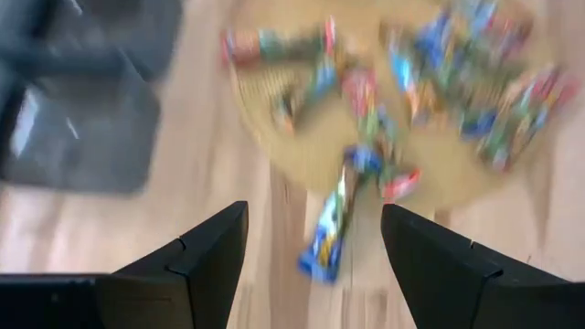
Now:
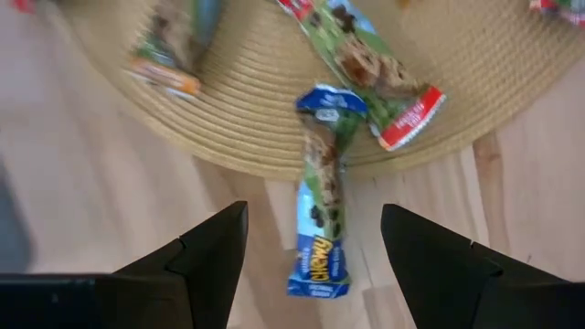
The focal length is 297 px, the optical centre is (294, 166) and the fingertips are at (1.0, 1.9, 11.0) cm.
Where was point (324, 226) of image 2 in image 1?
[337, 225]
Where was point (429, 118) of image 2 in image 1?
[413, 188]
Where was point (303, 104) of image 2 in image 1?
[347, 150]
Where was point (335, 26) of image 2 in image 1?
[375, 123]
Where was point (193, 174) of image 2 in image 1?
[267, 175]
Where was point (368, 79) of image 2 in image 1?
[385, 154]
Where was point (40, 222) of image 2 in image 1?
[160, 168]
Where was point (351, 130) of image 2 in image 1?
[368, 176]
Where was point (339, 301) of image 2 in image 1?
[325, 290]
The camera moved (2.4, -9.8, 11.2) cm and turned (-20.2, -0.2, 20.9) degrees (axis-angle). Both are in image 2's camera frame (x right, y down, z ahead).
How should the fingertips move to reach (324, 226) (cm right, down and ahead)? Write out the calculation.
Match in image 1: (337, 225)
Lens distortion: small
With the camera's turn undone = (337, 225) rotated by (20.2, 0.2, -20.9) degrees = (337, 102)
Disparity in y = 102 - 226 = -124 px
Pixels from centre = 102 - 166 = -64 px
Depth = (focal length · move down - pixels from centre · move ahead) / disparity = (297 · (-9.8) - (-64) · 11.2) / (-124) = (-2910.6 - (-716.8)) / (-124) = -2193.8 / (-124) = 17.7 cm
Right of the camera = (x - centre x) · depth / focal length = (324 - 294) · 17.7 / 297 = 1.8 cm
Down from the camera = (y - centre y) · depth / focal length = (226 - 166) · 17.7 / 297 = 3.6 cm
From the fingertips = (right, down, depth) - fingertips = (1.8, 3.6, 17.7) - (1.0, 1.9, 11.0) = (0.8, 1.7, 6.7) cm
Between the fingers? no
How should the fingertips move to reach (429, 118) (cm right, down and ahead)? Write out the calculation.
Match in image 1: (413, 188)
Lens distortion: small
With the camera's turn undone = (413, 188) rotated by (20.2, 0.2, -20.9) degrees = (402, 35)
Disparity in y = 35 - 118 = -83 px
Pixels from centre = 35 - 166 = -131 px
Depth = (focal length · move down - pixels from centre · move ahead) / disparity = (297 · (-9.8) - (-131) · 11.2) / (-83) = (-2910.6 - (-1467.2)) / (-83) = -1443.4 / (-83) = 17.4 cm
Right of the camera = (x - centre x) · depth / focal length = (429 - 294) · 17.4 / 297 = 7.9 cm
Down from the camera = (y - centre y) · depth / focal length = (118 - 166) · 17.4 / 297 = -2.8 cm
From the fingertips = (right, down, depth) - fingertips = (7.9, -2.8, 17.4) - (1.0, 1.9, 11.0) = (6.9, -4.7, 6.4) cm
Between the fingers? no
